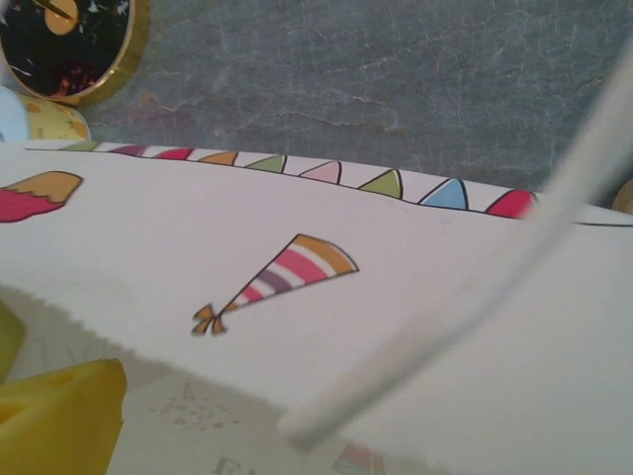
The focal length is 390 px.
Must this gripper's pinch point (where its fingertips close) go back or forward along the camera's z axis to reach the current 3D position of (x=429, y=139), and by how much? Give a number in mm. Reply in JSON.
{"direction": "forward", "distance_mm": 203}

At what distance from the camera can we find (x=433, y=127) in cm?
29.5

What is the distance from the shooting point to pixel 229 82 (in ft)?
1.096

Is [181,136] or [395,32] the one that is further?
[181,136]

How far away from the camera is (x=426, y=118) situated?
0.971 ft

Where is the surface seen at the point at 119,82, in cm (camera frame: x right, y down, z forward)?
(-18.6, -14.0, 35.4)

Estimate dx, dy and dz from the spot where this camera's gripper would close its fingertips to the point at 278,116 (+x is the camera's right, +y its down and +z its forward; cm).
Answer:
(-3.6, -13.4, 23.2)

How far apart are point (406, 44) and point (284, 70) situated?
0.330 feet

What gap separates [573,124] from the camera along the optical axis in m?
0.272

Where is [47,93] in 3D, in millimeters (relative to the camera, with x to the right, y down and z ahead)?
(-255, -131, 358)

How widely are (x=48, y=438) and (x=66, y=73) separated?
38.5 centimetres

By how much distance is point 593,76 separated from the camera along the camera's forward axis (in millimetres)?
268

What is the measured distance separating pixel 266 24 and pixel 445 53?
0.150 metres

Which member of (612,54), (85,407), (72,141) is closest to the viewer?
(85,407)

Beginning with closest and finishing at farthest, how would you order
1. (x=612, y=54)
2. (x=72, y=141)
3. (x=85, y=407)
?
1. (x=85, y=407)
2. (x=612, y=54)
3. (x=72, y=141)

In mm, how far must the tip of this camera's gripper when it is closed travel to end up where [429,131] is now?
247

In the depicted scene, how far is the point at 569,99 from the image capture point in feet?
0.893

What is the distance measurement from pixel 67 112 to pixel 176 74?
0.110 meters

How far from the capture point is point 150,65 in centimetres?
35.3

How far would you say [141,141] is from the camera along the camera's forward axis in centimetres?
35.8

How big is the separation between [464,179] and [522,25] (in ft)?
0.386

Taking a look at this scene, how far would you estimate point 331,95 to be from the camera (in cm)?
31.3

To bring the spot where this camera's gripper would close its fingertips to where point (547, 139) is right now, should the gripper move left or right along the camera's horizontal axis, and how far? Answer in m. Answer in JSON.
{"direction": "right", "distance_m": 0.163}

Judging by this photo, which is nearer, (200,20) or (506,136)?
(506,136)

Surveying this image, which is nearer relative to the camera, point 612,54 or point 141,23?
point 612,54

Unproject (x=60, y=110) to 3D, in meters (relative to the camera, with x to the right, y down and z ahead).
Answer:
(-0.238, -0.113, 0.350)

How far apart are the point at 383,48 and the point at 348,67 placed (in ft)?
0.099
